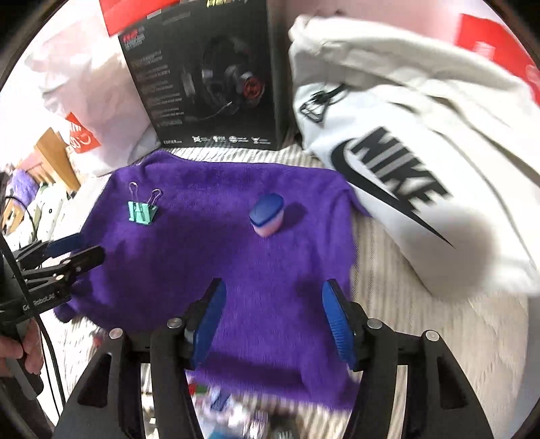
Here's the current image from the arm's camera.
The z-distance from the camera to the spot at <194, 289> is 7.3 in.
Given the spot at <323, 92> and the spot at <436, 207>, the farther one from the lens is the spot at <323, 92>.
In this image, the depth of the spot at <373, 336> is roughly 2.6 in.
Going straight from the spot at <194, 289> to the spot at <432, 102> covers 10.8 in.
